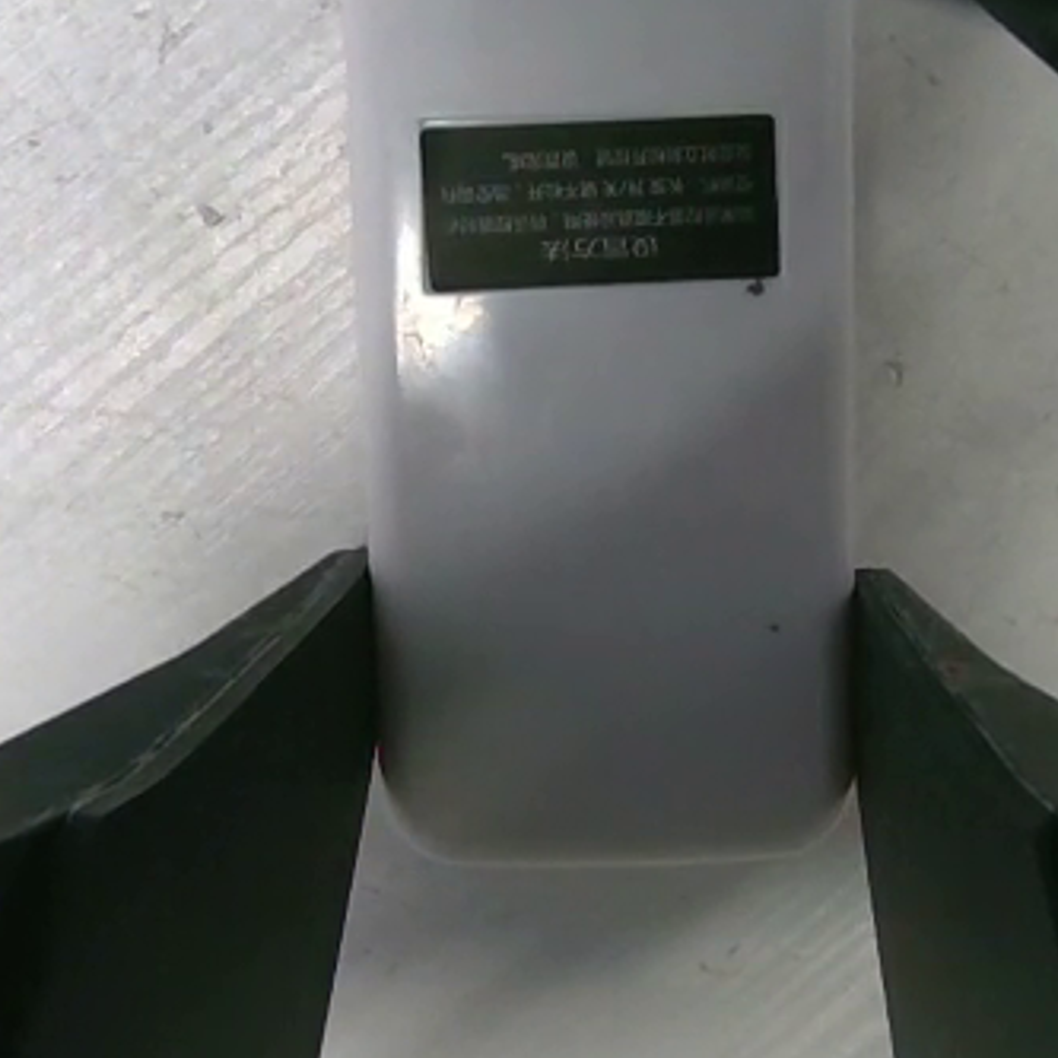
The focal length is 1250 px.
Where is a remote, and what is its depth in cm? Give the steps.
Position in the image: (602, 430)
Edges: (360, 338), (849, 338)
Apparent size = 849 - 360 = 489 px
True size ~ 5.1 cm
Depth = focal length * true size / apparent size = 1250 * 5.1 / 489 = 13.0 cm
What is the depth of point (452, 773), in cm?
13.8
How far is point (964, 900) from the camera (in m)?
0.09
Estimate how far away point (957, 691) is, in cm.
10.0
